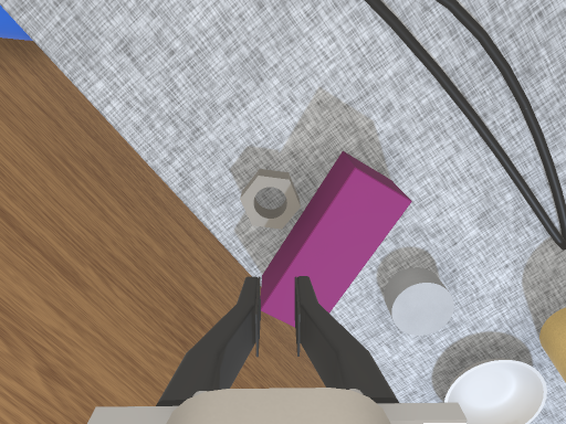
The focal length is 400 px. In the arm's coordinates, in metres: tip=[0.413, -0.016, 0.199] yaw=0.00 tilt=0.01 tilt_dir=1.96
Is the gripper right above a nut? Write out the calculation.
Nut: at (264, 213)
Going straight down, the gripper lands at: (277, 186)
Offset right in the picture: about -0.010 m
Offset up in the picture: about -0.018 m
Picture right, in the arm's axes = (cos(yaw), sin(yaw)) = (cos(0.00), sin(0.00)) = (1.000, 0.000)
Picture up, in the arm's axes = (-sin(yaw), cos(yaw)) = (0.000, 1.000)
Move = offset right * picture right + offset up * picture up = -0.010 * (1.000, 0.000) + (-0.018) * (0.000, 1.000) = (-0.010, -0.018) m
Goal = tip + move = (0.413, -0.016) + (-0.010, -0.018) = (0.403, -0.034) m
Length of the move = sqrt((-0.010)^2 + (-0.018)^2) = 0.021 m
Lined up (within 0.02 m)? 0.021 >= 0.02, so no
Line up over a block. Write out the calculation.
Block: at (333, 236)
Going straight down, the gripper lands at: (277, 186)
Offset right in the picture: about 0.037 m
Offset up in the picture: about -0.020 m
Picture right, in the arm's axes = (cos(yaw), sin(yaw)) = (cos(0.00), sin(0.00)) = (1.000, 0.000)
Picture up, in the arm's axes = (-sin(yaw), cos(yaw)) = (0.000, 1.000)
Move = offset right * picture right + offset up * picture up = 0.037 * (1.000, 0.000) + (-0.020) * (0.000, 1.000) = (0.037, -0.020) m
Goal = tip + move = (0.413, -0.016) + (0.037, -0.020) = (0.450, -0.036) m
Length of the move = sqrt(0.037^2 + (-0.020)^2) = 0.042 m
Lined up already (within 0.02 m)? 0.042 >= 0.02, so no
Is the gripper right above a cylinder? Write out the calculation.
Cylinder: at (418, 301)
Going straight down, the gripper lands at: (277, 186)
Offset right in the picture: about 0.111 m
Offset up in the picture: about -0.088 m
Picture right, in the arm's axes = (cos(yaw), sin(yaw)) = (cos(0.00), sin(0.00)) = (1.000, 0.000)
Picture up, in the arm's axes = (-sin(yaw), cos(yaw)) = (0.000, 1.000)
Move = offset right * picture right + offset up * picture up = 0.111 * (1.000, 0.000) + (-0.088) * (0.000, 1.000) = (0.111, -0.088) m
Goal = tip + move = (0.413, -0.016) + (0.111, -0.088) = (0.524, -0.104) m
Length of the move = sqrt(0.111^2 + (-0.088)^2) = 0.142 m
Lined up (within 0.02 m)? 0.142 >= 0.02, so no
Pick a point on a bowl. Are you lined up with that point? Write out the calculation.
Bowl: at (499, 392)
Going straight down, the gripper lands at: (277, 186)
Offset right in the picture: about 0.207 m
Offset up in the picture: about -0.201 m
Picture right, in the arm's axes = (cos(yaw), sin(yaw)) = (cos(0.00), sin(0.00)) = (1.000, 0.000)
Picture up, in the arm's axes = (-sin(yaw), cos(yaw)) = (0.000, 1.000)
Move = offset right * picture right + offset up * picture up = 0.207 * (1.000, 0.000) + (-0.201) * (0.000, 1.000) = (0.207, -0.201) m
Goal = tip + move = (0.413, -0.016) + (0.207, -0.201) = (0.620, -0.217) m
Length of the move = sqrt(0.207^2 + (-0.201)^2) = 0.289 m
Lined up (within 0.02 m)? 0.289 >= 0.02, so no
